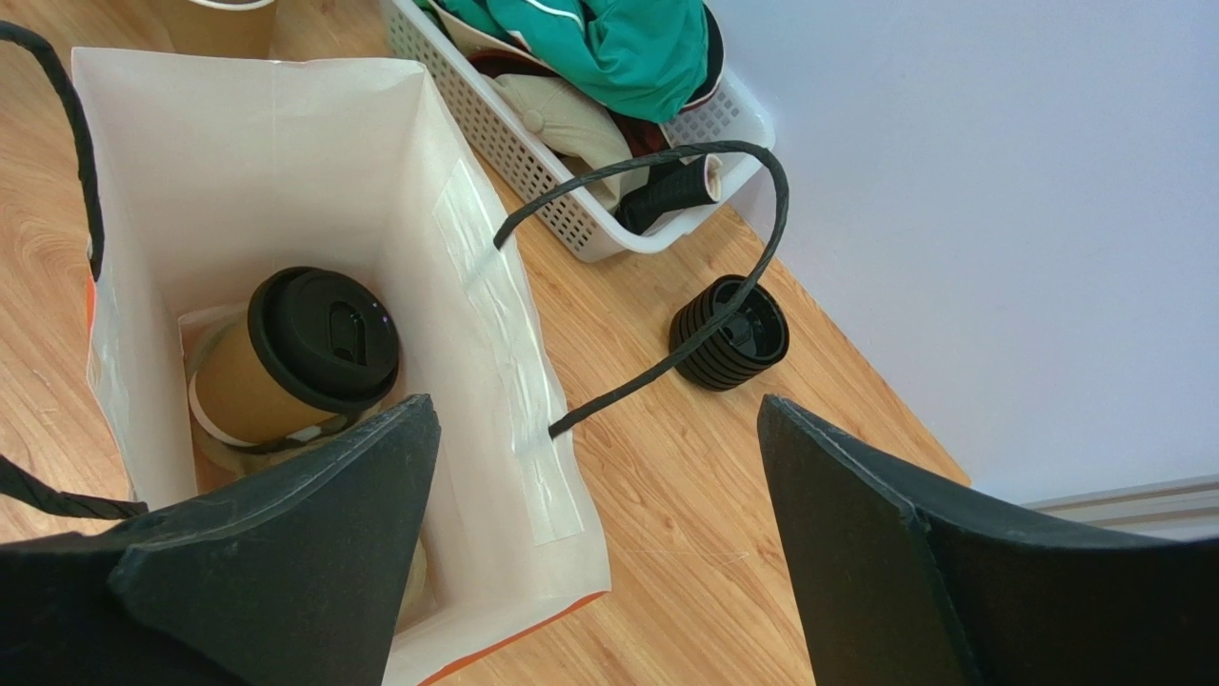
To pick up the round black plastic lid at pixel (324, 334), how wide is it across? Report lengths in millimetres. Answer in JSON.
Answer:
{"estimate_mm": 87}
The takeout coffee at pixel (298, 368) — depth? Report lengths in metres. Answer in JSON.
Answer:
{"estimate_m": 0.315}
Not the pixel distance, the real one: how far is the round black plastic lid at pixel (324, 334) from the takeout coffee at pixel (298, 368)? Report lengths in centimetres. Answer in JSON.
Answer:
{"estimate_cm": 2.2}
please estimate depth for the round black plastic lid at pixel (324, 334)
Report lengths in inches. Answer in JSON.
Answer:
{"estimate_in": 12.8}
